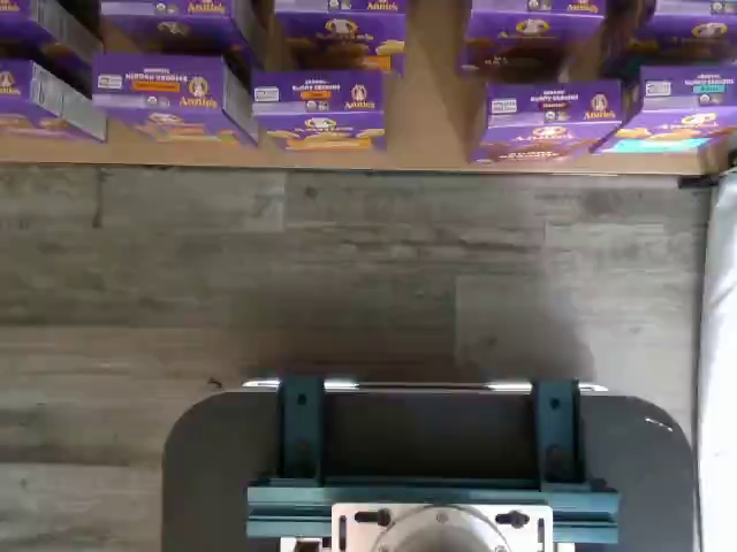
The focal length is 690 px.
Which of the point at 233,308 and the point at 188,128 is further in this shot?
the point at 233,308

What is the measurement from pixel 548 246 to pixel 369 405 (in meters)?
0.438

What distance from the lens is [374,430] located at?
2.179 ft

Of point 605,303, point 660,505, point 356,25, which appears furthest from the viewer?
point 605,303

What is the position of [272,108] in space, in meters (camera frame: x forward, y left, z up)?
(0.722, 0.110, 0.187)

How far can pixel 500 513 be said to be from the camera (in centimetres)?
59.9

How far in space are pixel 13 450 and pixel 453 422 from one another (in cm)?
70.1

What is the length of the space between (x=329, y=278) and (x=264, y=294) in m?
0.097

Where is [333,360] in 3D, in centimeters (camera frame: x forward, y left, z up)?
(99.2, 6.4, -10.3)

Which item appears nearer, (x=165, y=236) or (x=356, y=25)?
(x=356, y=25)

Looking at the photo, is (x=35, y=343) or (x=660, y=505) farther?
(x=35, y=343)

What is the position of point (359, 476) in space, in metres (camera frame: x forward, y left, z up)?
(0.651, 0.017, -0.176)

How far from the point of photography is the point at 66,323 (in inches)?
39.51

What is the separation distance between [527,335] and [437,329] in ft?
0.422

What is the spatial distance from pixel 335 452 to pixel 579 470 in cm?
22.7

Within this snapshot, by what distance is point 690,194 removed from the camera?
97.2 centimetres

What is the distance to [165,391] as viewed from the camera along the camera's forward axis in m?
1.000

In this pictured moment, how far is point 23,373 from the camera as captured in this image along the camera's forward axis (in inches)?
39.66

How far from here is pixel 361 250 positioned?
988mm

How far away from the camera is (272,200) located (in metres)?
0.991

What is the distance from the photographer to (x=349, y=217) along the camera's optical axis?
38.89 inches

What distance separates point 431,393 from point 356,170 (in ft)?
1.376

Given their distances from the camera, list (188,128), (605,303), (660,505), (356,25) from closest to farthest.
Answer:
1. (660,505)
2. (356,25)
3. (188,128)
4. (605,303)
